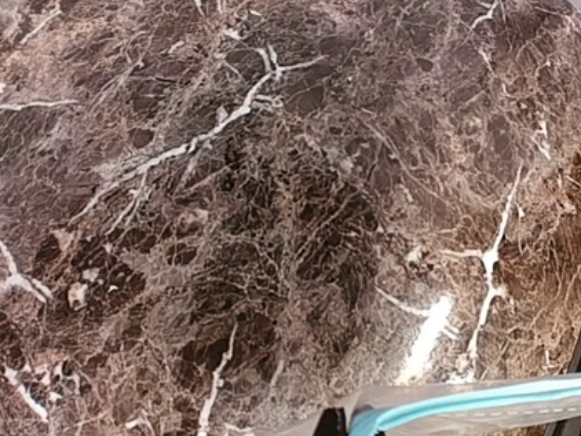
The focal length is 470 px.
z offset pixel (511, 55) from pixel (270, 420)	15.6 cm
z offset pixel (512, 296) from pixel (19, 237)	6.9 cm
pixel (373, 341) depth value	29.9 cm
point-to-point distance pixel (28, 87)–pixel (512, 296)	39.3 cm
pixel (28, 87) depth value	29.5 cm
